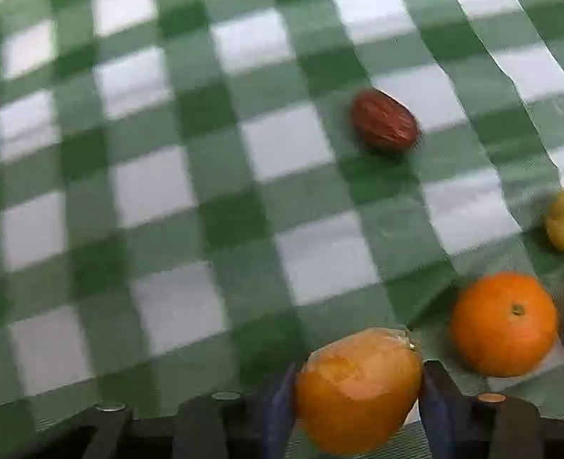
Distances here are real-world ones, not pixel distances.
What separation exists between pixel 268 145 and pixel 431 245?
8.1cm

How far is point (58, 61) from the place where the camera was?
0.860 feet

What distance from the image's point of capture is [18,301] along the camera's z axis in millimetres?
216

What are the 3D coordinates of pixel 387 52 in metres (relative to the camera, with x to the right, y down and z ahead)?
(0.049, -0.085, 0.237)

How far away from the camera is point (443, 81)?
22.8 cm

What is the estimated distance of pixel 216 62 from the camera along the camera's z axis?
24.6cm

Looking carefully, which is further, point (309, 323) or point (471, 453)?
point (309, 323)

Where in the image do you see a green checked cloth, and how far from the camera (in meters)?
(164, 169), 0.229 meters

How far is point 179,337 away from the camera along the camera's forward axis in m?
0.20

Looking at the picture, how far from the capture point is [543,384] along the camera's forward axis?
0.576 ft

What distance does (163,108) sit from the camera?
24.1cm

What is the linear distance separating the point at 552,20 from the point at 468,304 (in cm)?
16.8

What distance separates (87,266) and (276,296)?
0.08 metres

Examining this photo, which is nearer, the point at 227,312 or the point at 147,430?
the point at 147,430

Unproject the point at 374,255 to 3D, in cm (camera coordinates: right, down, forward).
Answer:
(3.6, 1.0, 20.4)

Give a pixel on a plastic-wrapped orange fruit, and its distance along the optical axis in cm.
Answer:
(359,400), 11.9 cm

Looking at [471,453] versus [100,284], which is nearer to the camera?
[471,453]

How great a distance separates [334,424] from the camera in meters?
0.12

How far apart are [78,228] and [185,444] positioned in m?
0.17
